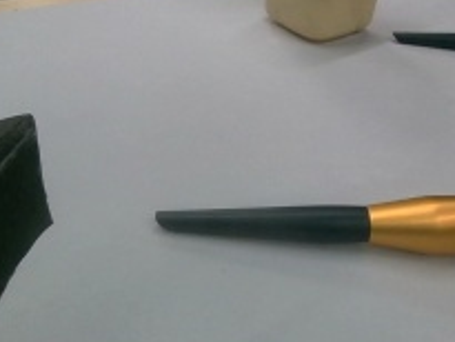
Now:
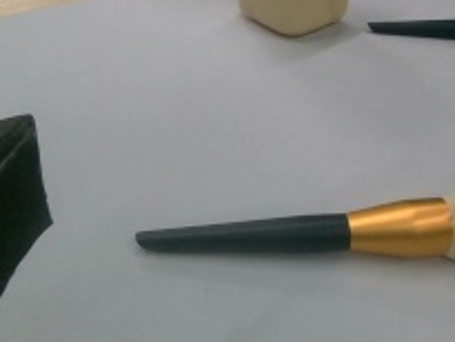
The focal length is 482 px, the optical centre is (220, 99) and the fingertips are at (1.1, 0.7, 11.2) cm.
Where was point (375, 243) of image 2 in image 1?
[394, 237]
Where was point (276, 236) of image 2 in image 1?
[295, 224]
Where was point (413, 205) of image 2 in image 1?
[436, 201]
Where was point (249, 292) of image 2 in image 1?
[266, 278]
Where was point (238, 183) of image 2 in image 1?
[258, 174]
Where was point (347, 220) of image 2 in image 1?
[367, 213]
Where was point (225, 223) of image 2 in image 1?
[245, 208]
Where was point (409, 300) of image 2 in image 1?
[427, 296]
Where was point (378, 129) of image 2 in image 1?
[400, 132]
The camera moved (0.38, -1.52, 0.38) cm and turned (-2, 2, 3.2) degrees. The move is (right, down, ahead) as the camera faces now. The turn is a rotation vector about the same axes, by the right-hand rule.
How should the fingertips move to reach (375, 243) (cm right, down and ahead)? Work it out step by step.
Same point in image 1: (394, 237)
Lens distortion: small
With the camera's turn undone = (394, 237) rotated by (2, -2, -3.2) degrees = (381, 208)
Parallax in y = 208 − 243 = -35 px
Pixels from centre = 208 − 99 = 109 px
Depth = (focal length × move down − pixels from centre × move ahead) / parallax = (482 × (-1.52) − 109 × 0.38) / (-35) = (-732.64 − 41.42) / (-35) = -774.06 / (-35) = 22.1 cm
Right of the camera = (x − centre x) × depth / focal length = (375 − 220) × 22.1 / 482 = 7.1 cm
Down from the camera = (y − centre y) × depth / focal length = (243 − 99) × 22.1 / 482 = 6.6 cm
Offset = (right, down, depth) − fingertips = (7.1, 6.6, 22.1) − (1.1, 0.7, 11.2) = (6.0, 5.9, 10.9) cm
Between the fingers? no
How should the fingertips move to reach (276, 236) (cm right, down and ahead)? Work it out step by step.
Same point in image 1: (295, 224)
Lens distortion: small
With the camera's turn undone = (295, 224) rotated by (2, -2, -3.2) degrees = (284, 202)
Parallax in y = 202 − 236 = -34 px
Pixels from centre = 202 − 99 = 103 px
Depth = (focal length × move down − pixels from centre × move ahead) / parallax = (482 × (-1.52) − 103 × 0.38) / (-34) = (-732.64 − 39.14) / (-34) = -771.78 / (-34) = 22.7 cm
Right of the camera = (x − centre x) × depth / focal length = (276 − 220) × 22.7 / 482 = 2.6 cm
Down from the camera = (y − centre y) × depth / focal length = (236 − 99) × 22.7 / 482 = 6.5 cm
Offset = (right, down, depth) − fingertips = (2.6, 6.5, 22.7) − (1.1, 0.7, 11.2) = (1.5, 5.8, 11.5) cm
Between the fingers? no
